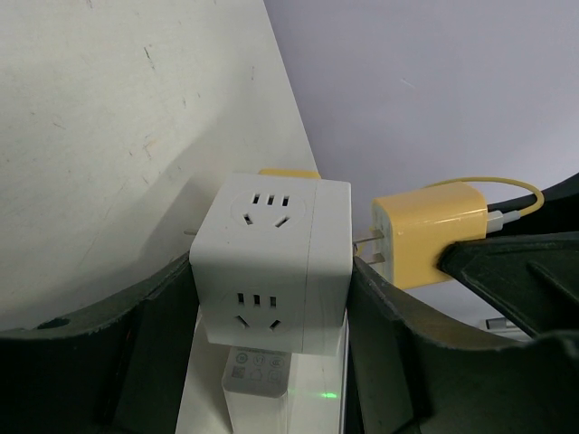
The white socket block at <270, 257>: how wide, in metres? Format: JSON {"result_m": 0.058}
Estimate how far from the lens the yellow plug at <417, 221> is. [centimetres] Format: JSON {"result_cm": 14.7}
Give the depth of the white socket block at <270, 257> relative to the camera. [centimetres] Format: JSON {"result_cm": 12.7}
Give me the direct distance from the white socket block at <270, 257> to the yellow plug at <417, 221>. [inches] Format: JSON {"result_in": 2.5}
